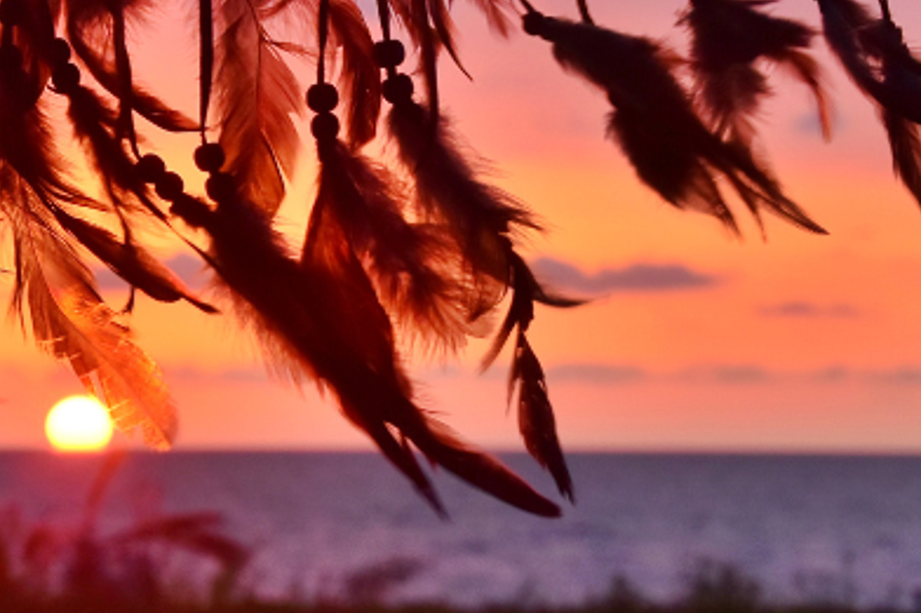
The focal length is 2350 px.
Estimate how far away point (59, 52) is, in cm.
73.0
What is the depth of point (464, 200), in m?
0.72
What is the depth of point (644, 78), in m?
0.72
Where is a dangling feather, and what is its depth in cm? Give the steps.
Pixel: (344, 348)
Edges: (193, 198), (532, 513)
Size in the image = sqrt((532 - 193)^2 + (513 - 198)^2) = 463 px
Real size: about 13.6 cm
Depth = focal length * real size / size in the image = 2350 * 13.6 / 463 = 69.0 cm
